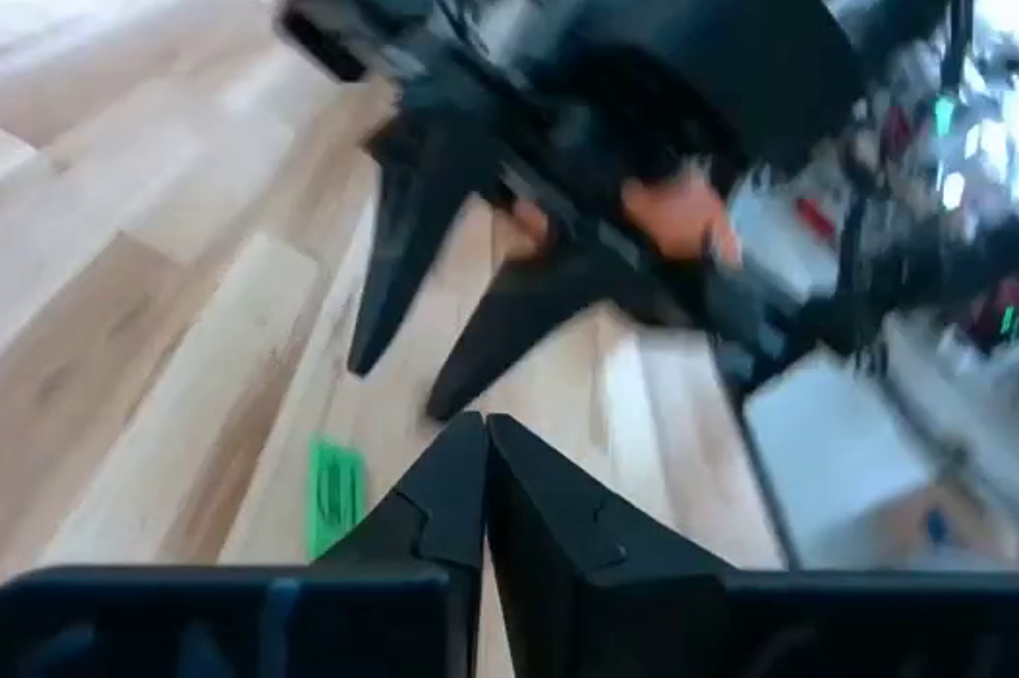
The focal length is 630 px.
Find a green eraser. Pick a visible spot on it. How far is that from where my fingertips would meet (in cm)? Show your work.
Where the fingertips would meet: at (495, 445), depth: about 11.0 cm
Green eraser: at (337, 464), depth: about 23.6 cm
Ahead = object depth - fingertip depth = 23.6 - 11.0 = 12.6 cm
Right of the fingertips: about -4.8 cm
Down from the fingertips: about 2.9 cm
Distance = sqrt(ahead^2 + right^2 + down^2) = sqrt(12.6^2 + (-4.8)^2 + 2.9^2) = 13.8 cm
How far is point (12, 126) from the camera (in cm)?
25.2
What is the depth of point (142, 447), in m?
0.198
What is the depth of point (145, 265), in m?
0.245
